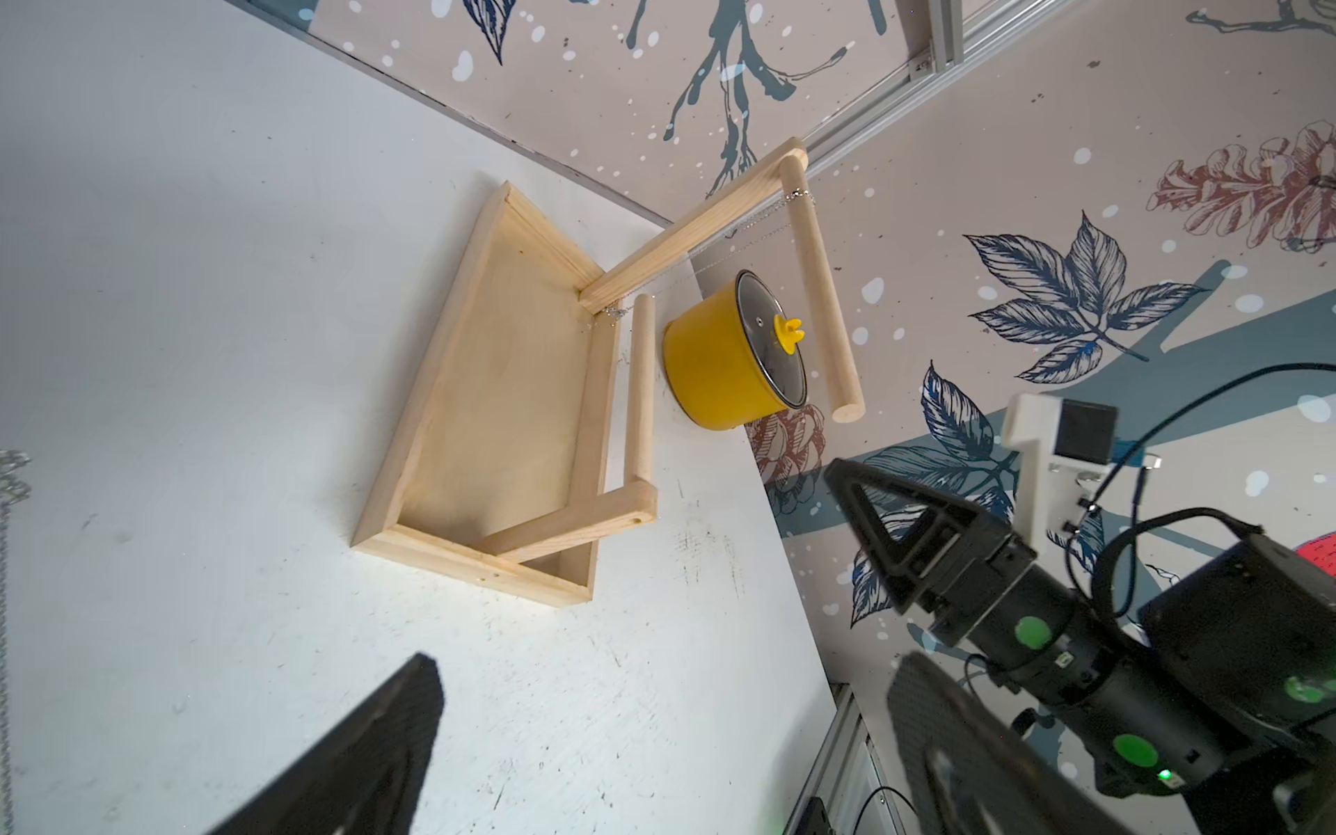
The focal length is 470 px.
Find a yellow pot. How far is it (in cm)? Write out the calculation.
Position in the image: (730, 343)
Opposite edges: (680, 404), (797, 320)
Size in pixels = sqrt((797 - 680)^2 + (404 - 320)^2) = 144 px
Physical size ≈ 17.0 cm
Distance = focal length * physical size / size in pixels = 470 * 17.0 / 144 = 55.5 cm
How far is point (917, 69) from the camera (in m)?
0.62
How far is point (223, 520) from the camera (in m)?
0.22
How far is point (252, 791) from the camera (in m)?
0.20
